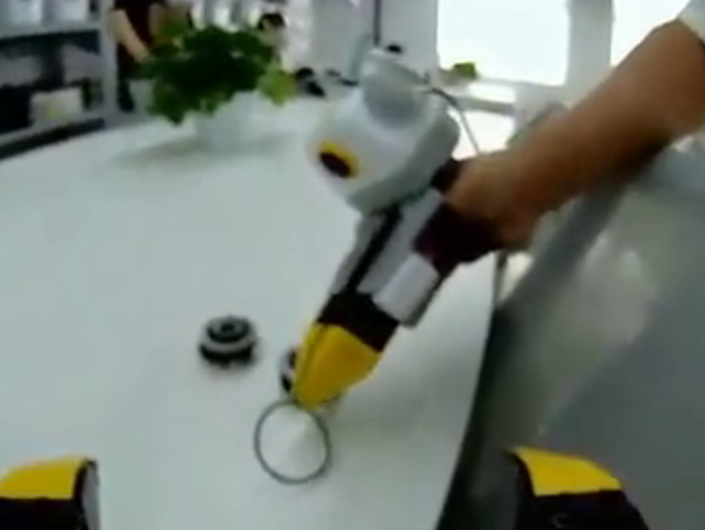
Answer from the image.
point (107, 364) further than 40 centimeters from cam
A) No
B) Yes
A
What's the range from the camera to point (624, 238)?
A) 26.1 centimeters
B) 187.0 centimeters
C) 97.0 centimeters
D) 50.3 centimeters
A
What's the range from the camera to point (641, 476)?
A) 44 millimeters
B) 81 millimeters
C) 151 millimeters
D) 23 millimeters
C
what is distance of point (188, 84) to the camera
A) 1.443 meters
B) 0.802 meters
B
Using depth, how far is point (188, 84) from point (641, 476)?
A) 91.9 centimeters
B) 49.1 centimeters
A
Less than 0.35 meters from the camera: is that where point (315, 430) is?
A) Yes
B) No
A
